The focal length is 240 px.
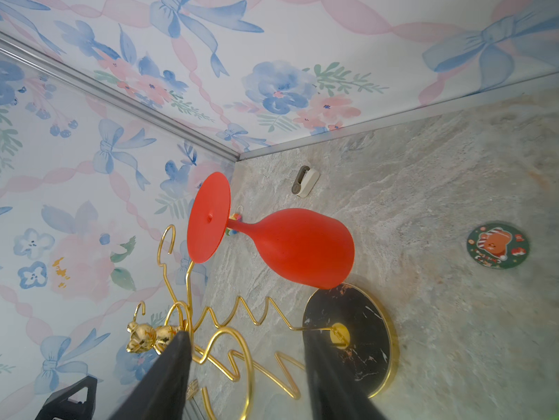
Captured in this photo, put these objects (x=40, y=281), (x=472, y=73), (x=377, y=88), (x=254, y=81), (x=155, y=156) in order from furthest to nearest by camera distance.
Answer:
(x=155, y=156), (x=40, y=281), (x=254, y=81), (x=377, y=88), (x=472, y=73)

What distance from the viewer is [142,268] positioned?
66.9 centimetres

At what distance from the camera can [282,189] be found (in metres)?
0.610

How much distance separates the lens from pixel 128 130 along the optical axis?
635 millimetres

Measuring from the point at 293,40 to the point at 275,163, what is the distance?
328 mm

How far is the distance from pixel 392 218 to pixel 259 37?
0.335m

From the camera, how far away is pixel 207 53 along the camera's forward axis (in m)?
0.410

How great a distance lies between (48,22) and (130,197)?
1.296 ft

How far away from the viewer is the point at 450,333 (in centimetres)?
31.9

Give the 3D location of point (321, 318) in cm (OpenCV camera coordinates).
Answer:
(7.0, 17.5, 41.9)

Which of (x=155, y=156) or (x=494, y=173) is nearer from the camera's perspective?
(x=494, y=173)

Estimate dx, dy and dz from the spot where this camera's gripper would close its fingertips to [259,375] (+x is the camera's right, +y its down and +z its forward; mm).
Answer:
(-33, 286, 417)

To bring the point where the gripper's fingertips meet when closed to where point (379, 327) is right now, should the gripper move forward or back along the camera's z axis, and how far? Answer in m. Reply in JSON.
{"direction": "forward", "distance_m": 0.260}

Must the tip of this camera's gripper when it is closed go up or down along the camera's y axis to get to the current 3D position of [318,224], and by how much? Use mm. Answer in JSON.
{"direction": "up", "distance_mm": 36}

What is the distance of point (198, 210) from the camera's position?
0.214m

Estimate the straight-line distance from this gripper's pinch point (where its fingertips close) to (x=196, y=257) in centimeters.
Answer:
11.3

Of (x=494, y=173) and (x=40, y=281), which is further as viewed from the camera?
(x=40, y=281)

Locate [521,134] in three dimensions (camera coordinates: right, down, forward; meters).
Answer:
(0.283, -0.084, 0.324)

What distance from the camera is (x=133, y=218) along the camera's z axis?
64.9 centimetres

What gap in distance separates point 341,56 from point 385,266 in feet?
0.999

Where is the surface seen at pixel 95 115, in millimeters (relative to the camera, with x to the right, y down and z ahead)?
(-505, -244, 579)

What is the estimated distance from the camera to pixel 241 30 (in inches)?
13.85

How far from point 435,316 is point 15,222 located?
0.836m

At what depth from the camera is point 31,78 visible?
487 mm

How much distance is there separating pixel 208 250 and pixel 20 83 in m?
0.703

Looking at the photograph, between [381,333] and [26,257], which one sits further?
[26,257]

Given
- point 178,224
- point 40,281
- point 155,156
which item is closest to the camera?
point 40,281
